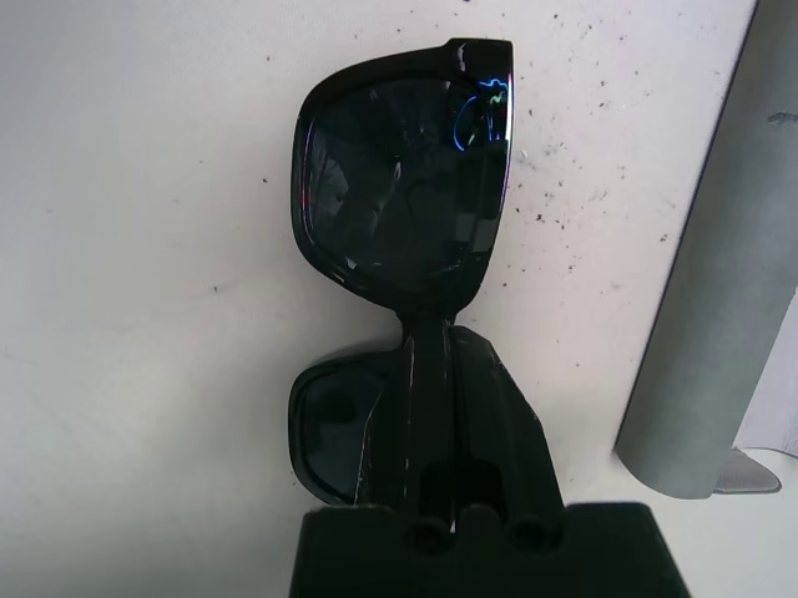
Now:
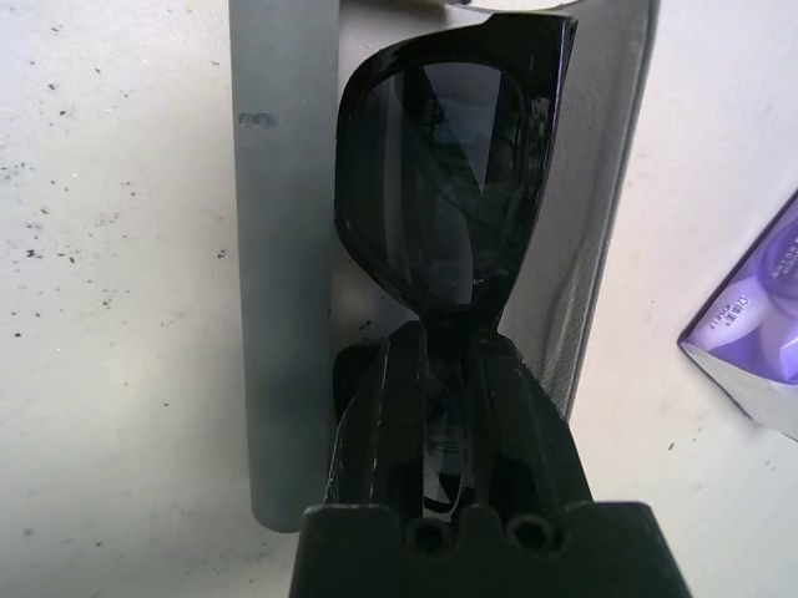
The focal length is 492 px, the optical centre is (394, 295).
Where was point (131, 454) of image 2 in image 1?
[536, 405]
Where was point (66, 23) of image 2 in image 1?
[631, 33]
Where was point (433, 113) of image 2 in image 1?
moved
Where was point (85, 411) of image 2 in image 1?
[521, 360]
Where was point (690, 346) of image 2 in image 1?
out of view
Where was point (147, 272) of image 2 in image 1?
[608, 245]
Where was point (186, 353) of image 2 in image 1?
[607, 321]
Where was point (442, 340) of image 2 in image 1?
moved
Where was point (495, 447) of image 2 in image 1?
on the gripper
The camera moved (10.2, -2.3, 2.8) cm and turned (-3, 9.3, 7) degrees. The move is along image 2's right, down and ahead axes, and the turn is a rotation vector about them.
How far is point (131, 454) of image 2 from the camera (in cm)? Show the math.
Same point in image 1: (536, 405)
Lens distortion: small
Without the rotation = (536, 405) rotated by (3, -9.3, -7) degrees = (462, 362)
Parallax in x = 462 − 131 = 331 px
Pixels from centre = 462 − 394 = 68 px
Depth = (focal length × move right − pixels from centre × move ahead) / parallax = (492 × 10.2 − 68 × 2.8) / 331 = (5018.4 − 190.4) / 331 = 4828 / 331 = 14.6 cm
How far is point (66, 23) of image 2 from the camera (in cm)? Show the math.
Same point in image 1: (631, 33)
Lens distortion: small
Without the rotation = (631, 33) rotated by (3, -9.3, -7) degrees = (511, -7)
Parallax in x = 511 − 66 = 445 px
Pixels from centre = 511 − 394 = 117 px
Depth = (focal length × move right − pixels from centre × move ahead) / parallax = (492 × 10.2 − 117 × 2.8) / 445 = (5018.4 − 327.6) / 445 = 4690.8 / 445 = 10.5 cm
